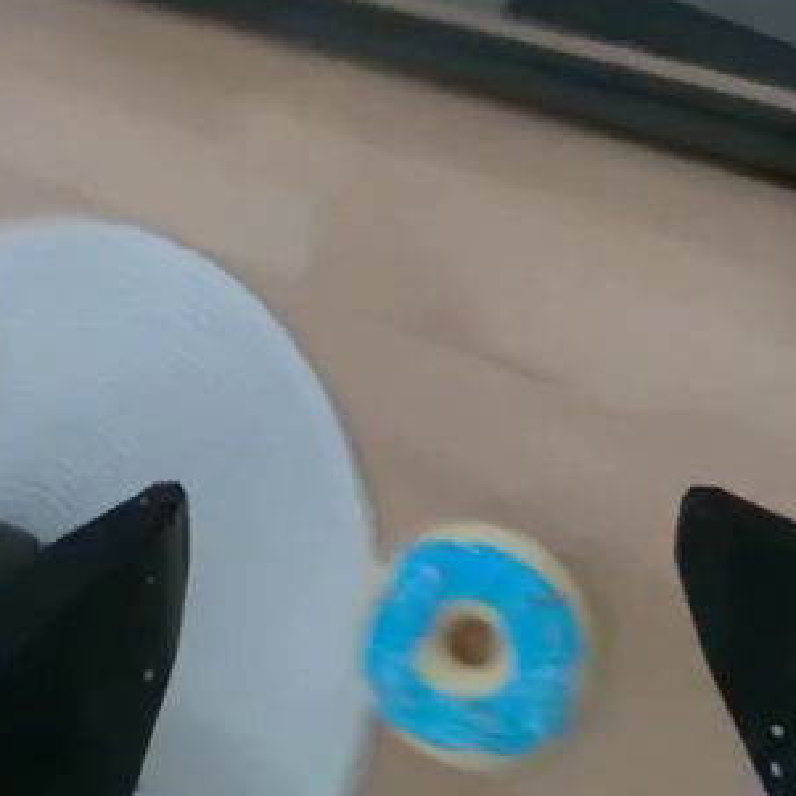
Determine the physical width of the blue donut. roughly 7.1 centimeters
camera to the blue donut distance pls roughly 28.0 centimeters
